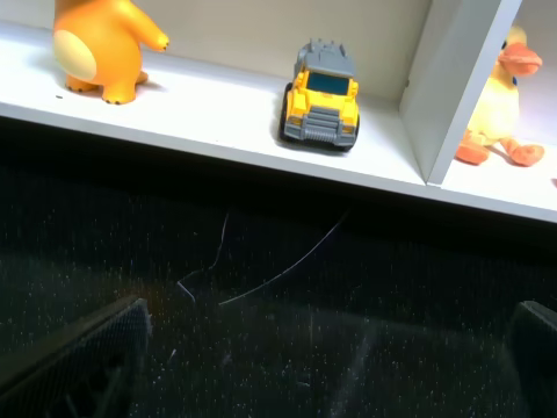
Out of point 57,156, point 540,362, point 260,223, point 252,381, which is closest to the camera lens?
point 540,362

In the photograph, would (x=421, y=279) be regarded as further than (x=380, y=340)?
Yes

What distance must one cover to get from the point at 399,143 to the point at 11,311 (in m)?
0.331

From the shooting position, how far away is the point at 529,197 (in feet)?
0.980

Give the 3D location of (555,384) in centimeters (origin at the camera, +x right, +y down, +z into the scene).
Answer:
(5.9, 3.8, 7.5)

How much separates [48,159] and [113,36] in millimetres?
185

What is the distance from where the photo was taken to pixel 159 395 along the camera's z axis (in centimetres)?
22.8

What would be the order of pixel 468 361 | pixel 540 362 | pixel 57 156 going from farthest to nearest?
pixel 57 156
pixel 468 361
pixel 540 362

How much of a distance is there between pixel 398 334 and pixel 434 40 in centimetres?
26.8

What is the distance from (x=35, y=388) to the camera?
0.066 m

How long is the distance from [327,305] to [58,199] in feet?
0.881

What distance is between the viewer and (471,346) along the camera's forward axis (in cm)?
28.2

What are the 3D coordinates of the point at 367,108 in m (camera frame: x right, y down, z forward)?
(0.099, -0.111, 0.410)

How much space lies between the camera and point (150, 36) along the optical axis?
0.307m

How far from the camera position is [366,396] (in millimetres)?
240

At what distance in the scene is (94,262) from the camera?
30.8 cm

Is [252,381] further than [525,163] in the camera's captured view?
No

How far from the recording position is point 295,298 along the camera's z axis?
30.1cm

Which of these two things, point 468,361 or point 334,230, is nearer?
point 468,361

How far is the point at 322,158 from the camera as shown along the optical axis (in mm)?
303

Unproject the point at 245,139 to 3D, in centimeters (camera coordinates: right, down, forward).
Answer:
(-2.6, -5.7, 31.2)

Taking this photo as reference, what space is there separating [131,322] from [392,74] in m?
0.415

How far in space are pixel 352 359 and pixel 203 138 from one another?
0.201 meters
